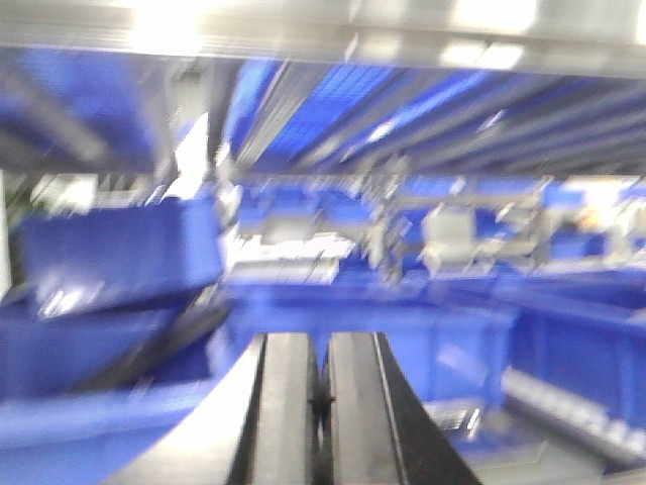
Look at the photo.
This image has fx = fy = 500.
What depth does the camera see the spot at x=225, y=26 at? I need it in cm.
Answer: roughly 46.3 cm
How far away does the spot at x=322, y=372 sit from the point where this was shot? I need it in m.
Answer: roughly 0.108 m
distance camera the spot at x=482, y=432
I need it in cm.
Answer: roughly 73.7 cm
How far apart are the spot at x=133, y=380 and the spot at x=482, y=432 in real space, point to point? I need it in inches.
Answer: roughly 20.4 in
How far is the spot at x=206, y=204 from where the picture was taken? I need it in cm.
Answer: roughly 93.2 cm
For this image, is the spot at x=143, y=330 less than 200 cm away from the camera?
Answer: yes
